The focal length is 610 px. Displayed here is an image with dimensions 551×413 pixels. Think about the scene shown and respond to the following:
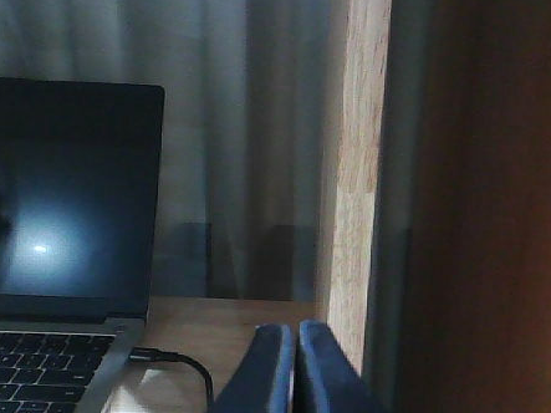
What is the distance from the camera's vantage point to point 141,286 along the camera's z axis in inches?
21.12

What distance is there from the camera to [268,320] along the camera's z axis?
0.576 m

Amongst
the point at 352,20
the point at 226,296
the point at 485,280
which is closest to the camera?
the point at 352,20

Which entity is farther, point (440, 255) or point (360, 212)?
point (440, 255)

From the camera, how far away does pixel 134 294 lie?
0.535 metres

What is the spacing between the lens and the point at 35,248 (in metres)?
0.540

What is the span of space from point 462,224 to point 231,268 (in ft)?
0.885

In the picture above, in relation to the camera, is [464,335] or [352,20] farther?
[464,335]

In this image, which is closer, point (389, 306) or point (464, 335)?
point (464, 335)

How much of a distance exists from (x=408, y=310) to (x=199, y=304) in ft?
0.927

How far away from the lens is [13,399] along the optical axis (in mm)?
420

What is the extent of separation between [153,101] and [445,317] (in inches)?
14.72

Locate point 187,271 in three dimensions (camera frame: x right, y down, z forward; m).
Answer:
(-0.103, 0.076, 0.710)

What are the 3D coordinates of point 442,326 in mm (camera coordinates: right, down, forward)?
(181, 131, 658)

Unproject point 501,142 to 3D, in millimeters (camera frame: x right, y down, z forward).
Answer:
(187, -53, 501)

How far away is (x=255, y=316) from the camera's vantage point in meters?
0.581

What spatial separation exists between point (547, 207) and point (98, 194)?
36.8 cm

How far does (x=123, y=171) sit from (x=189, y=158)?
0.443 feet

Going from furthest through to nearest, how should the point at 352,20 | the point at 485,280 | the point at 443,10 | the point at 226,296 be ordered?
the point at 226,296
the point at 443,10
the point at 485,280
the point at 352,20

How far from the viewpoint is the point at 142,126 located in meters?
0.561

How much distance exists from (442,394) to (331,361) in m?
0.607

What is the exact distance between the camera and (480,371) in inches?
21.27

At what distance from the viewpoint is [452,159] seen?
61.8 cm
